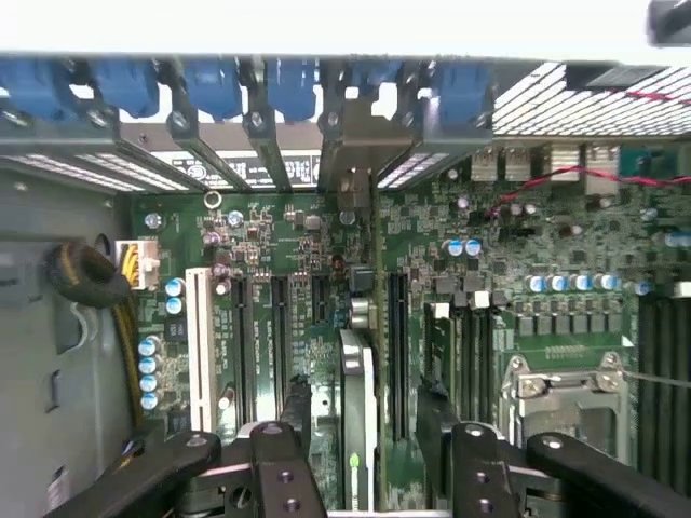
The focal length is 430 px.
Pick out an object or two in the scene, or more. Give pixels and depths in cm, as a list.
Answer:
- green motherboard (455, 233): 23.0 cm

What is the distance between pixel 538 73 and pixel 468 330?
5.51 inches

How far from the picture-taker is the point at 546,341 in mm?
235

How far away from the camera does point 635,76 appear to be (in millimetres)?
91

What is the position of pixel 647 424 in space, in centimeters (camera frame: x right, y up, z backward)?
(17.3, -9.2, -24.0)

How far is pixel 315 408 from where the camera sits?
22.7cm

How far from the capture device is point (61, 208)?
167 mm

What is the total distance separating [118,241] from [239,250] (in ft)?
0.197

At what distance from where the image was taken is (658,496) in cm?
7.8

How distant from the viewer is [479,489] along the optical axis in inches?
3.08

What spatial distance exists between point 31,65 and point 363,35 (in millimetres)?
76

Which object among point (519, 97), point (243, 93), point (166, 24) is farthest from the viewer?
point (519, 97)

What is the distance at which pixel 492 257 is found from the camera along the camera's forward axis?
232 millimetres

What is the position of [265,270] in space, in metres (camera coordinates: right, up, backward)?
(-0.042, -0.003, -0.223)

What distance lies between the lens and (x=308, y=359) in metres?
0.226

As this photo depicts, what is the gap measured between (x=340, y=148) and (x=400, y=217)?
110mm

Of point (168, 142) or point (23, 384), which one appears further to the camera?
point (23, 384)

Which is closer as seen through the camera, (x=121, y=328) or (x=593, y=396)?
(x=121, y=328)
